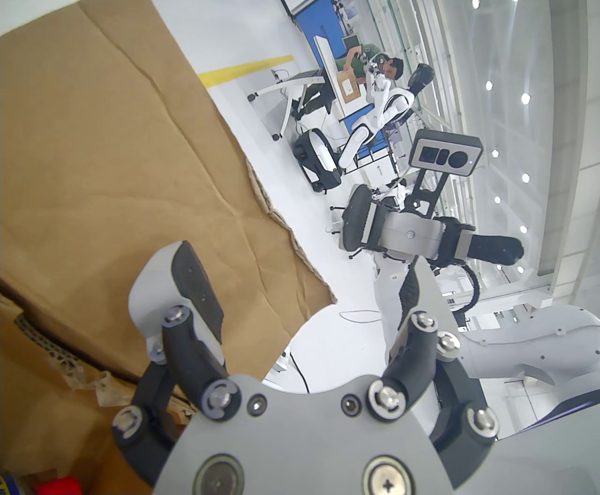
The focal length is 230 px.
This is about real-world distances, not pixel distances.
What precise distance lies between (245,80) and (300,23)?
11.037 ft

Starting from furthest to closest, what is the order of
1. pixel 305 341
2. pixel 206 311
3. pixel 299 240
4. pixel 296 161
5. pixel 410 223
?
1. pixel 296 161
2. pixel 299 240
3. pixel 305 341
4. pixel 410 223
5. pixel 206 311

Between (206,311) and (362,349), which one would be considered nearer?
(206,311)

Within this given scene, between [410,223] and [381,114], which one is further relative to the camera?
[381,114]

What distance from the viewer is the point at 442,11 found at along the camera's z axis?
4065 millimetres

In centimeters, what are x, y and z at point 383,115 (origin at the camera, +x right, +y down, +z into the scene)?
(71.6, -123.1, 204.2)

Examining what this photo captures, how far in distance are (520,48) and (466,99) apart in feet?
4.677

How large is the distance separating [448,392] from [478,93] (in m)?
7.285

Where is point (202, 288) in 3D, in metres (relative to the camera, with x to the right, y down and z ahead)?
(-0.046, 0.018, 0.099)

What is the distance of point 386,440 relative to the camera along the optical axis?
50mm

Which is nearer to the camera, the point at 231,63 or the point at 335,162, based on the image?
the point at 231,63

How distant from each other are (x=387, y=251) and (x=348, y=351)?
7.570 ft

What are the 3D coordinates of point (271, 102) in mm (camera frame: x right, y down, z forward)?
(-374, -1564, 2372)

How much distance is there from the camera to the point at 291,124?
266.9 centimetres

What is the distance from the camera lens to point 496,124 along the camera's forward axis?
5.115 meters

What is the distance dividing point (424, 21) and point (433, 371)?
6.847 m

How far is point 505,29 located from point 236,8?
5.171 metres

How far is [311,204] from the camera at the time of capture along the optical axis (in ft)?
8.523

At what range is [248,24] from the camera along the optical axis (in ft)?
7.958

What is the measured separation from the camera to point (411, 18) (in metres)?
4.328

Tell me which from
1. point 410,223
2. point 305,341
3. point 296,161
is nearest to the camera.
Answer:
point 410,223

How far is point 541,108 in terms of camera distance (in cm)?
388.6

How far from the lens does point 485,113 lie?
514.3 centimetres
